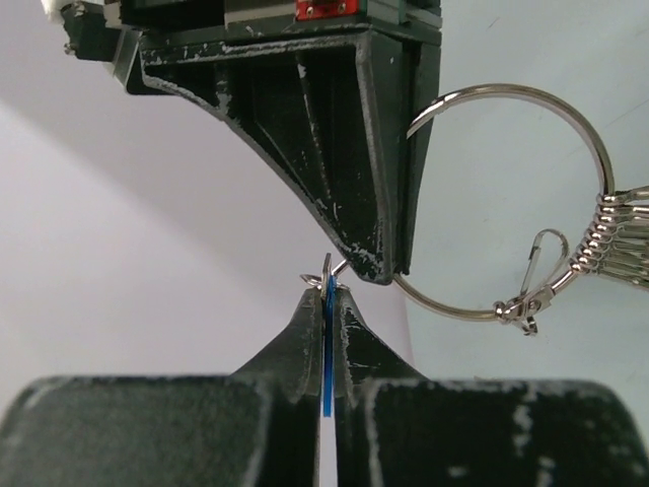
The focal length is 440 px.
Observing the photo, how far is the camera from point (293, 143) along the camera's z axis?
0.157m

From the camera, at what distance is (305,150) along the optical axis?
0.155 metres

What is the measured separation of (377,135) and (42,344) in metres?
0.613

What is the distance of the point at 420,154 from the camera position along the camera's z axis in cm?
14.9

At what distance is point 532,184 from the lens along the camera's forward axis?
478 millimetres

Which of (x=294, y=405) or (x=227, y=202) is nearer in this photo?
(x=294, y=405)

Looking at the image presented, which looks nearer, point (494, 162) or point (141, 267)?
point (494, 162)

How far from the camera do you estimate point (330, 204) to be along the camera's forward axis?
156 mm

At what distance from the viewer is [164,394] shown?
34 millimetres

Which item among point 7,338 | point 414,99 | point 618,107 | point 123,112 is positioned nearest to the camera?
point 414,99

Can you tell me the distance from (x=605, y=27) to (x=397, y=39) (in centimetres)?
38.0

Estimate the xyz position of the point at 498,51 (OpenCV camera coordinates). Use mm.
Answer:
(209, -231, 517)

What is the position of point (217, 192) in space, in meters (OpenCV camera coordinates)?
(-0.169, -0.081, 0.695)

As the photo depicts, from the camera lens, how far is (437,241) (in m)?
0.653

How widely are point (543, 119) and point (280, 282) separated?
1.419 feet

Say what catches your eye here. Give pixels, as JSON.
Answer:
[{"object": "blue-capped key", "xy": [329, 350]}]

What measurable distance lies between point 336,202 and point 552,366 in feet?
1.366

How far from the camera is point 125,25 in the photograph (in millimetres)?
150
